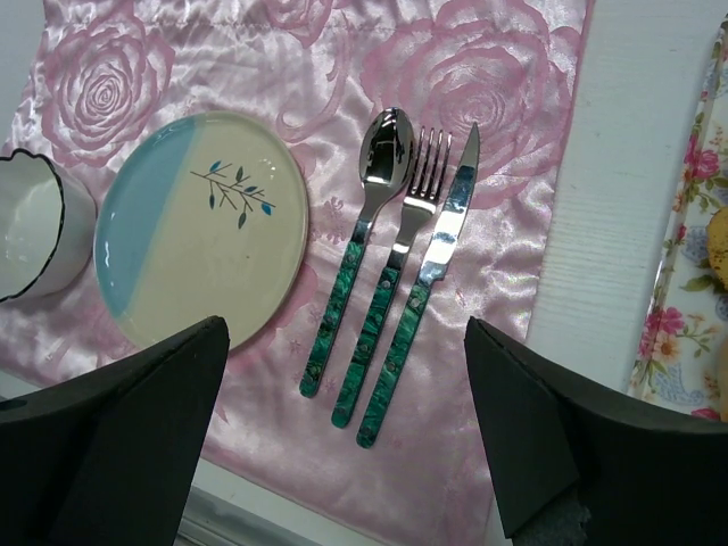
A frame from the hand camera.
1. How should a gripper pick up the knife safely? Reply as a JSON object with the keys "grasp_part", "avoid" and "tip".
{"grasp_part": "handle", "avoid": "blade", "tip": "Close the fingers across the handle and lift gently so the neighbouring fork isn't disturbed."}
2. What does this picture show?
A robot gripper is above a table with a shiny pink rose-patterned cloth, on which lie a plate, a white cup with a dark rim, and a spoon, fork and knife, with part of a floral tray at the right.
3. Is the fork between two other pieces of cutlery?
Yes, it is.
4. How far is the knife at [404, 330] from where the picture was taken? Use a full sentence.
The estimated depth of the knife at [404, 330] from the camera is 30.2 cm.
